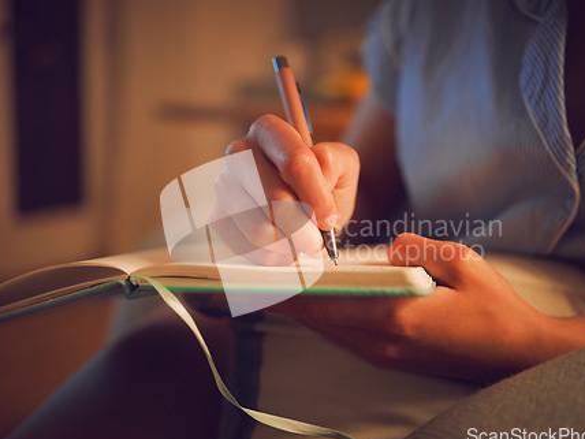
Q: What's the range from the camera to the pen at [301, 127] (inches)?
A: Roughly 14.8 in.
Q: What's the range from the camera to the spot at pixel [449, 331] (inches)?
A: Roughly 13.0 in.
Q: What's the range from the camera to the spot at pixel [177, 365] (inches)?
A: Roughly 16.6 in.
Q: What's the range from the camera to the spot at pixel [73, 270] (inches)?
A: Roughly 11.7 in.
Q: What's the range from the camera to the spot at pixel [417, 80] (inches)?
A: Roughly 20.8 in.
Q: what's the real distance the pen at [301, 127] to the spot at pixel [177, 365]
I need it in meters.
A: I get 0.184 m.
